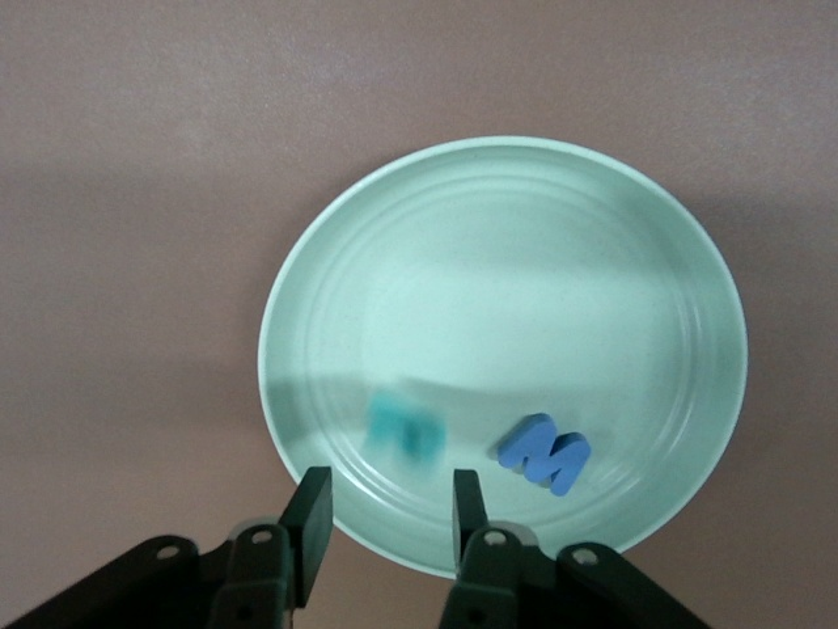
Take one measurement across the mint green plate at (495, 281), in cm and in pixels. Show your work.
True size ~ 19.5 cm
Opposite edges: (259, 385), (743, 316)
Apparent size = sqrt((743 - 259)**2 + (385 - 316)**2) = 489 px
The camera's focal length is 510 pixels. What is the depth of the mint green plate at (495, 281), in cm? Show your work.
Distance = focal length * true size / apparent size = 510 * 19.5 / 489 = 20.3 cm
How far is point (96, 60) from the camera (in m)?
0.204
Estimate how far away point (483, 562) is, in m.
0.107
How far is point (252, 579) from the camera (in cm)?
9.6
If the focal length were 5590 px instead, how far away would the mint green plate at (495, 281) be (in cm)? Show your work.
Distance = focal length * true size / apparent size = 5590 * 19.5 / 489 = 222.9 cm
